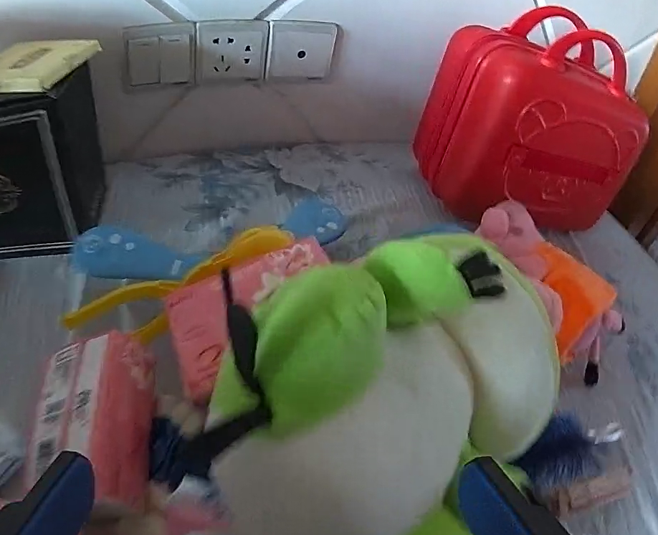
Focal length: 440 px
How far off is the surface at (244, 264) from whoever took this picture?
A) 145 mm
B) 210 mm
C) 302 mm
C
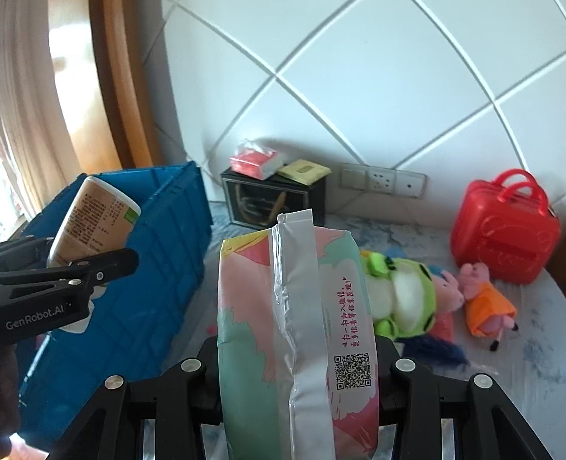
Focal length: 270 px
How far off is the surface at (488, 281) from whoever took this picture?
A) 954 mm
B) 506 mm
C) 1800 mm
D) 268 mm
B
